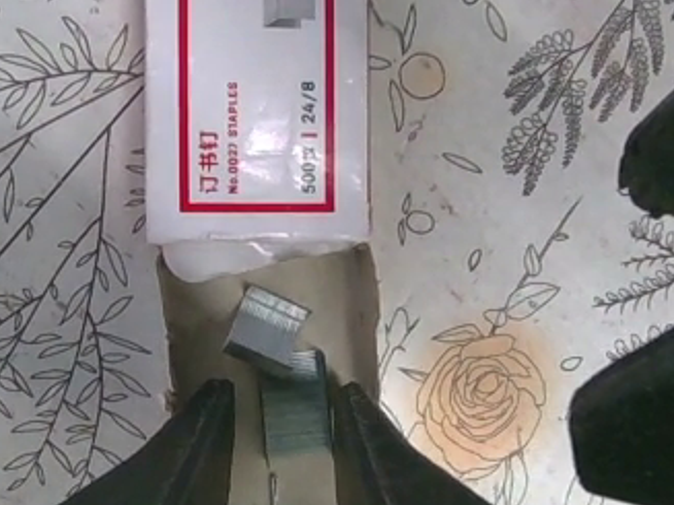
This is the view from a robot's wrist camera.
Depth of the surface at x=351, y=112 from the viewer, in cm?
14.2 cm
Depth to the surface at x=137, y=260, please. Measure in cm.
14.6 cm
Depth reading at the surface at x=514, y=320, in cm?
16.2 cm
What distance is the surface at x=46, y=147 from the camera at, in cm?
14.3 cm
Find the distance between the surface at x=27, y=42 and the camera. Measure in cm.
14.3 cm
what is distance between the surface at x=46, y=147 and the surface at x=38, y=433
Measure in cm.
5.2 cm
Does the surface at x=38, y=433 or the surface at x=602, y=46 sit farther from the camera?
the surface at x=602, y=46
